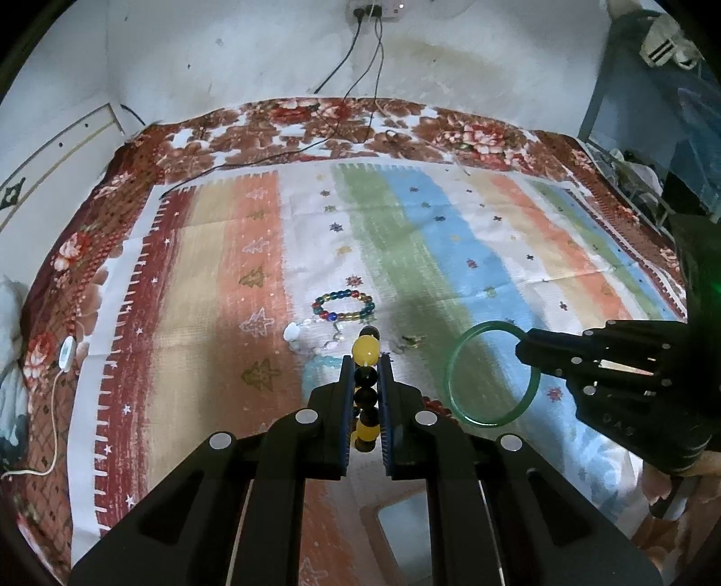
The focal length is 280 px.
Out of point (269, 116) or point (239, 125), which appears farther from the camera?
point (269, 116)

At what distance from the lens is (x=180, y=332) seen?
0.280m

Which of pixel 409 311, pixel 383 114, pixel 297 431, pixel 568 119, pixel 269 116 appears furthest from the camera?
pixel 568 119

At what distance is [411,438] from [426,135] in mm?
914

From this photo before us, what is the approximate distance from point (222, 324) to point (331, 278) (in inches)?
6.02

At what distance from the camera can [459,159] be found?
2.364ft

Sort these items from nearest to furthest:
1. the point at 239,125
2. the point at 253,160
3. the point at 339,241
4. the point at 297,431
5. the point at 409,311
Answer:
1. the point at 297,431
2. the point at 409,311
3. the point at 339,241
4. the point at 253,160
5. the point at 239,125

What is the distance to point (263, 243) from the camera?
0.392 m

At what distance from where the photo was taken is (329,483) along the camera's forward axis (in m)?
0.201

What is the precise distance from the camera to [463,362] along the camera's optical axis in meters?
0.303

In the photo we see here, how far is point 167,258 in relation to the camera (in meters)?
0.354

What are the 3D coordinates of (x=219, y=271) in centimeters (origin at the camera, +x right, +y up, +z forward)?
(-20.4, 3.7, 34.9)

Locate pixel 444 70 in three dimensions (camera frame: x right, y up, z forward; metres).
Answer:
(0.298, 0.850, 0.746)

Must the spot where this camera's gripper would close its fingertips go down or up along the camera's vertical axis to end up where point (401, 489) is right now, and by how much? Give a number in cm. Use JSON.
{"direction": "down", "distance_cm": 13.8}

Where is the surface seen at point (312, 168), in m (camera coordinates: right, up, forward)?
(-0.117, 0.286, 0.557)

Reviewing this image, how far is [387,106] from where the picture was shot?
0.785 m

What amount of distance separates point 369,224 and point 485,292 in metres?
0.215

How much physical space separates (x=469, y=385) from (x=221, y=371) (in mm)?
271

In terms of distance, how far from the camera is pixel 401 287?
368mm

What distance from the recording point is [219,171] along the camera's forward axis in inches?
20.83

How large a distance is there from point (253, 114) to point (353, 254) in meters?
0.713

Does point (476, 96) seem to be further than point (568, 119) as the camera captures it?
No

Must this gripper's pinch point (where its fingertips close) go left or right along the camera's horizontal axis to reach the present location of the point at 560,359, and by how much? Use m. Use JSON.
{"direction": "right", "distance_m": 0.119}

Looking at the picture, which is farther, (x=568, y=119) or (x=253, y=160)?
(x=568, y=119)

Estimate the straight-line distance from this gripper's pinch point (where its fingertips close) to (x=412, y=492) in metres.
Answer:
0.165

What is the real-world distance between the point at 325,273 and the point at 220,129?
0.670 m

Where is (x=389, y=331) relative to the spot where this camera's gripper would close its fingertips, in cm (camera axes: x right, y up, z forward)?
(2.8, -0.4, 19.1)
